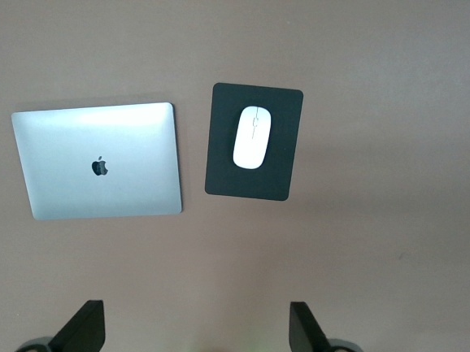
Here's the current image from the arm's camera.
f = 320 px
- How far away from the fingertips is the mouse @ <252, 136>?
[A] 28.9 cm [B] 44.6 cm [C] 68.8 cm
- B
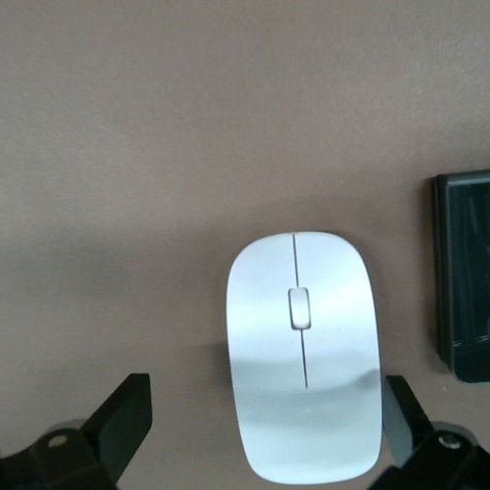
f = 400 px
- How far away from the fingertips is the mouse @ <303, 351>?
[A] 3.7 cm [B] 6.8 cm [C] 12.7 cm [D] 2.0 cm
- A
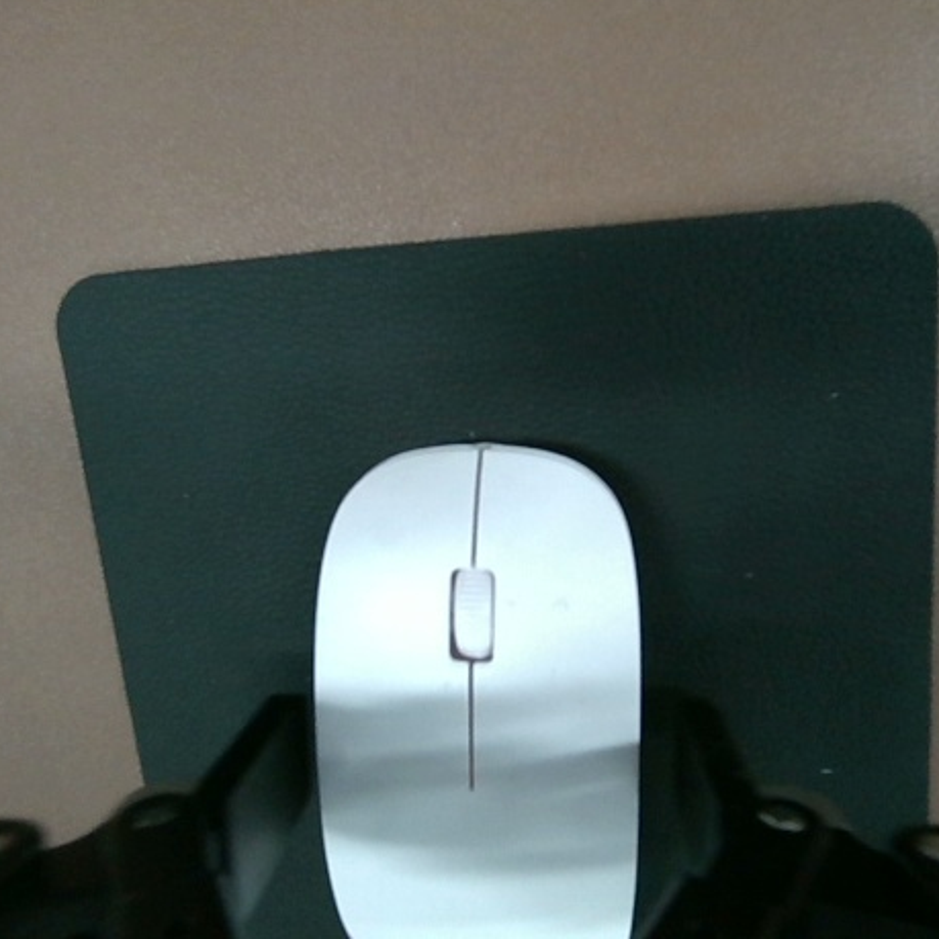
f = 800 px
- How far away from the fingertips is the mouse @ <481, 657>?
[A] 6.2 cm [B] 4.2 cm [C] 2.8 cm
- B
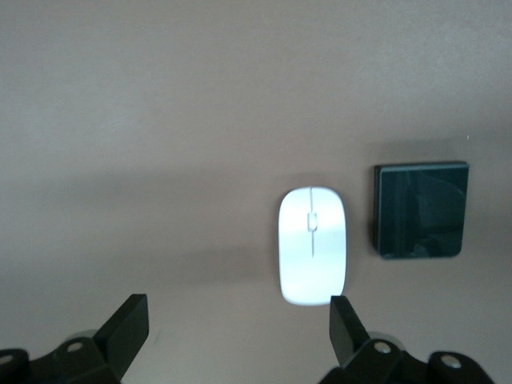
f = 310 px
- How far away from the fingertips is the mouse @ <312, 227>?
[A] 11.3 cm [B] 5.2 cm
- A
